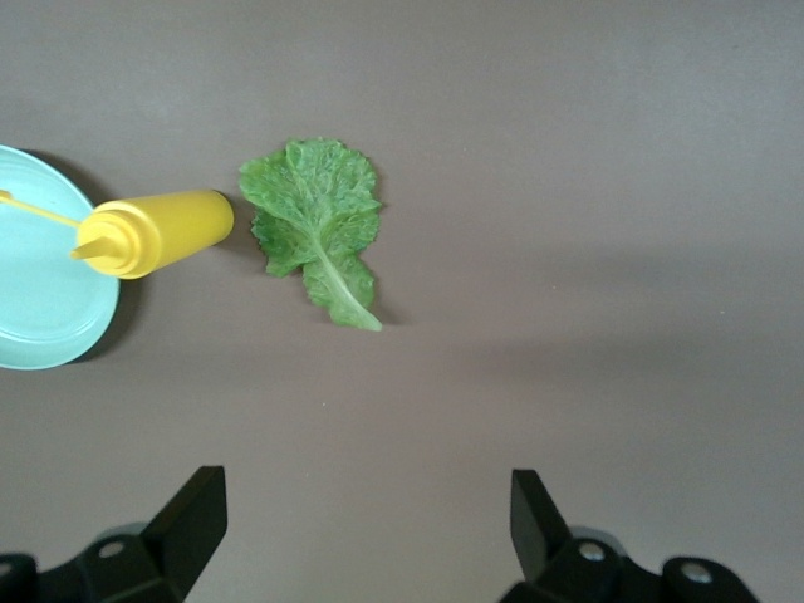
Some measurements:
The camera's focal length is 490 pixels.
To line the green lettuce leaf located at (310, 191) up horizontally with the yellow bottle located at (130, 238) in the image, which way should it not slide, left or right? Answer: Right.
Gust hitting the mint-green plate located at (57, 302) on its centre-facing side: would it move right or left in the photo? Answer: Left.
Putting the green lettuce leaf located at (310, 191) and the yellow bottle located at (130, 238) in a lunchbox without changing their sideways order in the image, on which side does the green lettuce leaf located at (310, 191) end up: right or left? Answer: Right.
If this photo were flipped vertically, which side would the mint-green plate located at (57, 302) be on, right or left? Answer: Left.
